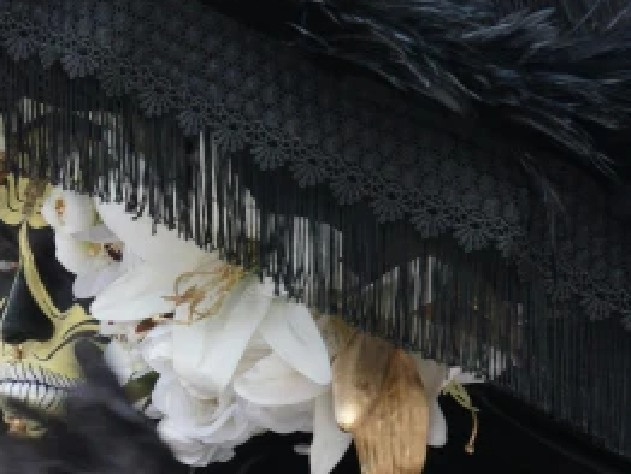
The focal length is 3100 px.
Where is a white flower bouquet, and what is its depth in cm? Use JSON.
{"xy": [213, 340], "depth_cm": 132.7}
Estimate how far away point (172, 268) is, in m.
1.345
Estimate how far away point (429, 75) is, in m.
1.226
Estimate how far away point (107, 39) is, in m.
1.268
